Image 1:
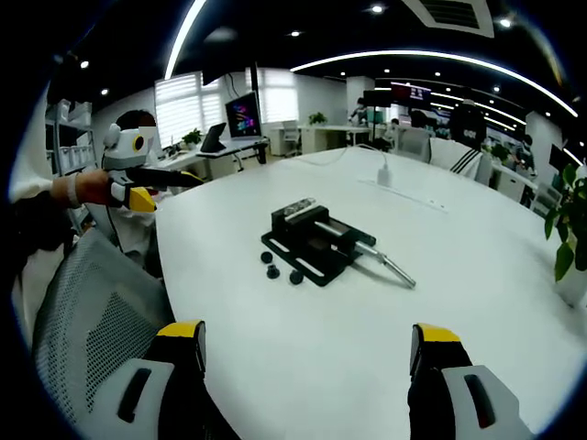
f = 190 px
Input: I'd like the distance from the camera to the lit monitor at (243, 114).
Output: 828 mm
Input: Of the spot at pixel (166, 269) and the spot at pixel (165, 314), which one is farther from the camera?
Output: the spot at pixel (166, 269)
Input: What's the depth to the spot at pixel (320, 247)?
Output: 268 mm
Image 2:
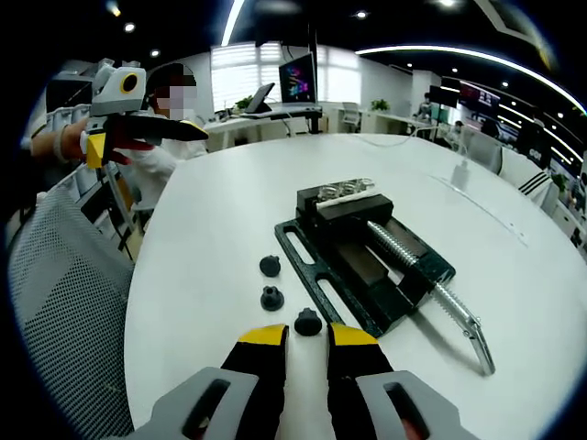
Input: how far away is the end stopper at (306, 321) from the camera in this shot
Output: 118 mm
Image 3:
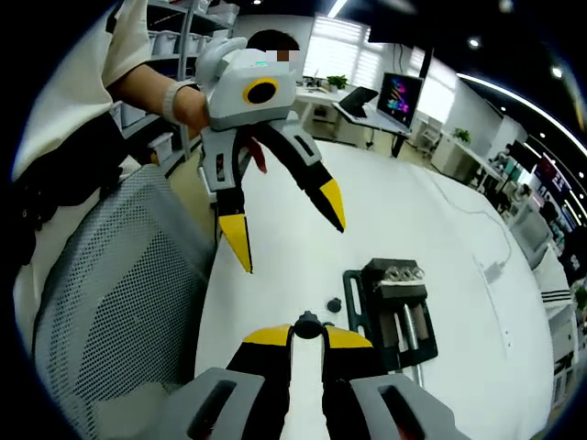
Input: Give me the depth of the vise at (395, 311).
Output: 217 mm
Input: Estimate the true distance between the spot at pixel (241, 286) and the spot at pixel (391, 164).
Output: 626 mm
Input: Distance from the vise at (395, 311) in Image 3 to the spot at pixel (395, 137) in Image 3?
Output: 903 mm
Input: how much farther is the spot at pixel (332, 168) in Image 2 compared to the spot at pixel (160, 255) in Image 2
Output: 196 mm
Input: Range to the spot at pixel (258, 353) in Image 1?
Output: 168 mm
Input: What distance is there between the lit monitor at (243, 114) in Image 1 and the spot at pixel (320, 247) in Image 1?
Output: 904 mm
